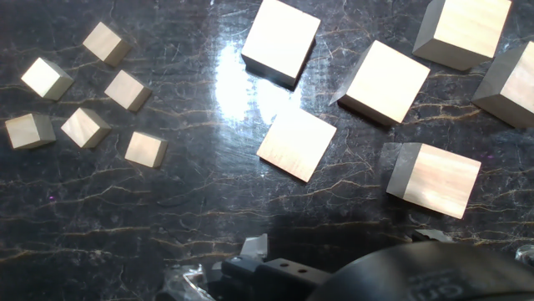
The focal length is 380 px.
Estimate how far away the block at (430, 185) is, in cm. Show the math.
Actual span ≈ 5.6 cm
Endpoints: (423, 206), (443, 150)
Span in the image = √((443 − 423)² + (206 − 150)²) = 59 px
Depth = focal length × actual span ÷ span in the image = 380 × 5.6 ÷ 59 = 36.1 cm
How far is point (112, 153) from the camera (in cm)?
42.2
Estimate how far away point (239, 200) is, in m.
0.422
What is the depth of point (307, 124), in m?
0.366
